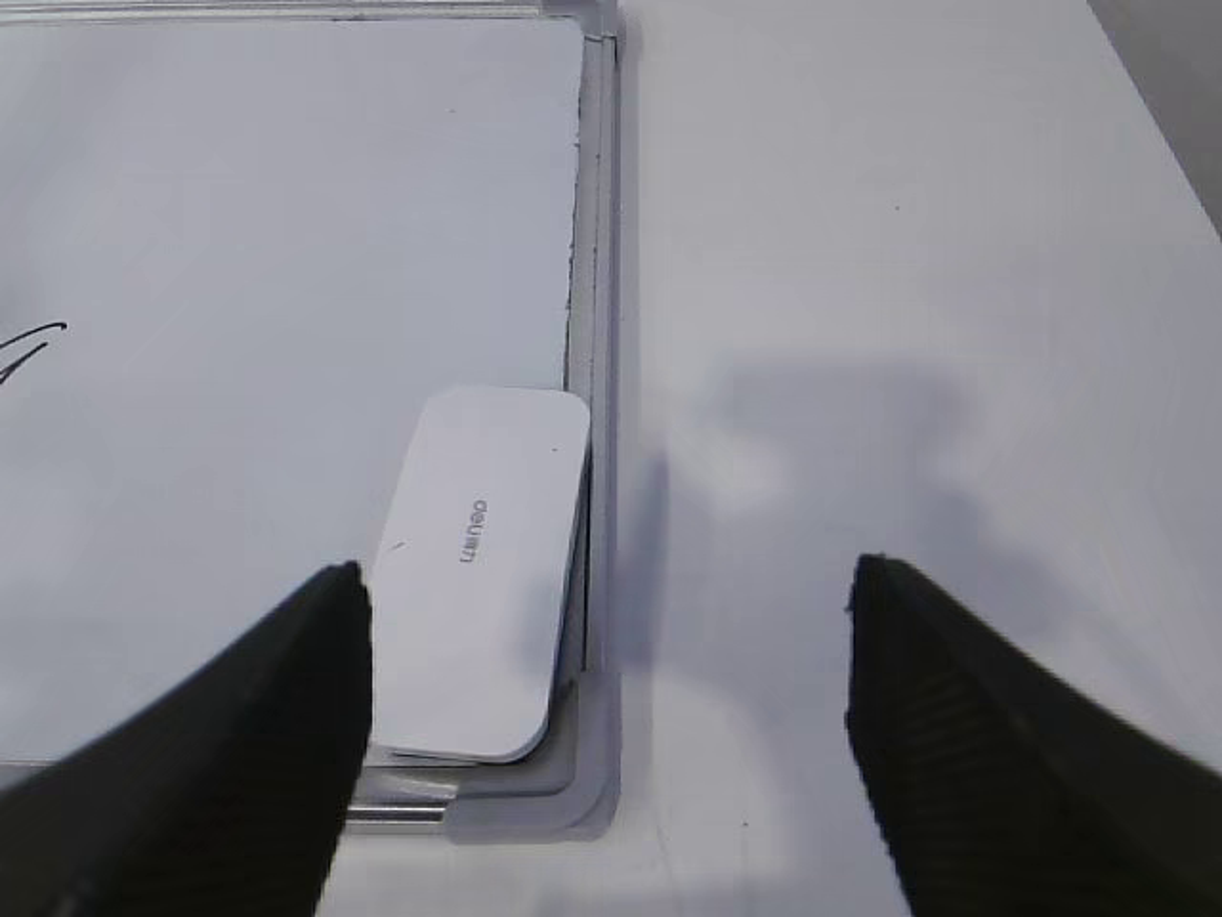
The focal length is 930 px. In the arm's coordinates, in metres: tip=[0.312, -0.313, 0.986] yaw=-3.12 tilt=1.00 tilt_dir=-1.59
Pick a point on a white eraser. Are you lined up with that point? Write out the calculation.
White eraser: at (480, 570)
Spot straight below the gripper: (563, 845)
Error right in the image ≈ -0.027 m
Error up in the image ≈ 0.077 m
Image right, in the arm's axes = (cos(yaw), sin(yaw)) = (cos(-3.12), sin(-3.12)) = (-1.000, -0.022)
Image up, in the arm's axes = (-sin(yaw), cos(yaw)) = (0.022, -1.000)
Move = error right × image right + error up × image up = -0.027 × (-1.000, -0.022) + 0.077 × (0.022, -1.000) = (0.029, -0.076) m
Goal = tip + move = (0.312, -0.313) + (0.029, -0.076) = (0.341, -0.389) m
Distance to move = √(0.029² + (-0.076)²) = 0.081 m
Lined up (within 0.02 m)? 0.081 ≥ 0.02, so no
